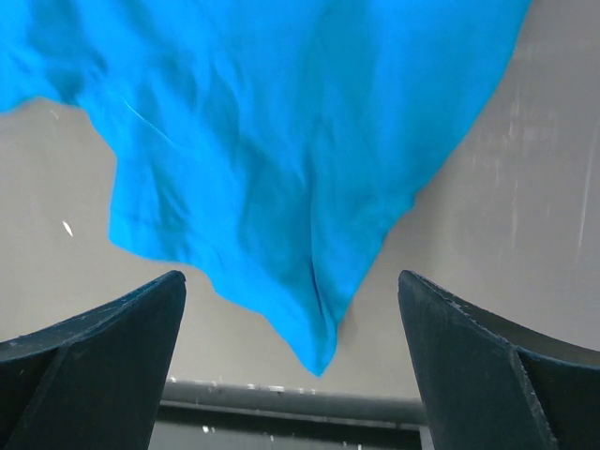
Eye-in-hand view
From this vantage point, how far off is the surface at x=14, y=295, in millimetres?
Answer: 273 mm
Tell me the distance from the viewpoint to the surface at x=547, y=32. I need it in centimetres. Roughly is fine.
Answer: 14 cm
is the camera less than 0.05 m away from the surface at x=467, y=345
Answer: no
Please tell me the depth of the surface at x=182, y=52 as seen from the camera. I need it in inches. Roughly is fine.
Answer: 7 in
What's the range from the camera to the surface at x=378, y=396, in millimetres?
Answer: 221 mm
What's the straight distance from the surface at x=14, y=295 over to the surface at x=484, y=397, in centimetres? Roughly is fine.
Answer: 32 cm
